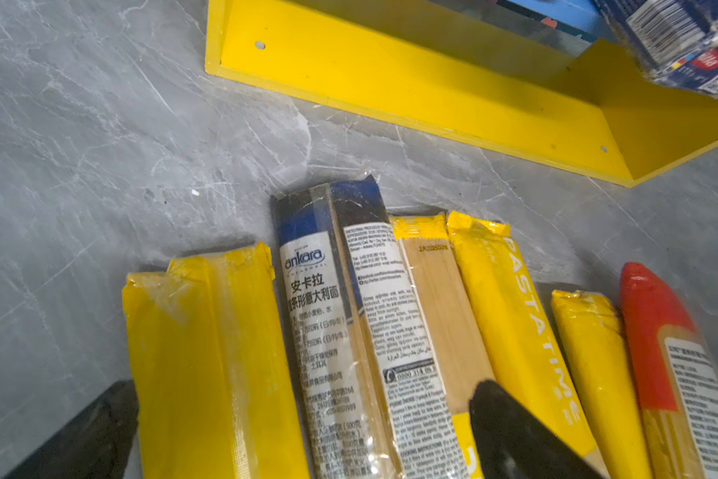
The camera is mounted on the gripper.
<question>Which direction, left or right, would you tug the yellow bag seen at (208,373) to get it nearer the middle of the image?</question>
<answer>Right</answer>
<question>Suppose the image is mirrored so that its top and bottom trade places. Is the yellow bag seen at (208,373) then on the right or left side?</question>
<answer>Left</answer>
